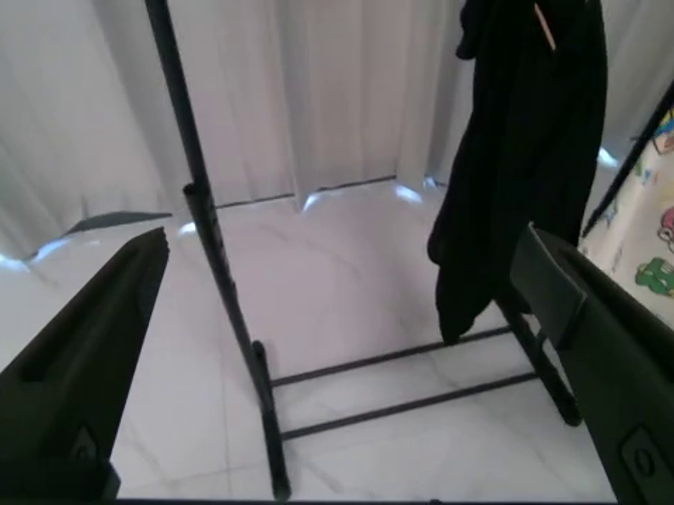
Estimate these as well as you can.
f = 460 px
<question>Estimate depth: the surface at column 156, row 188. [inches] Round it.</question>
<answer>60 in</answer>
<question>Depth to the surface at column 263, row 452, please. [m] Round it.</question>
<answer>1.08 m</answer>
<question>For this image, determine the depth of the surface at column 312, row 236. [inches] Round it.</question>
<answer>61 in</answer>
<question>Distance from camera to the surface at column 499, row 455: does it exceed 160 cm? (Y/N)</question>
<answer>N</answer>
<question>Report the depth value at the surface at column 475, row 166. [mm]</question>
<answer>708 mm</answer>
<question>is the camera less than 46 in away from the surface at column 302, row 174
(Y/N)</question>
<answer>N</answer>
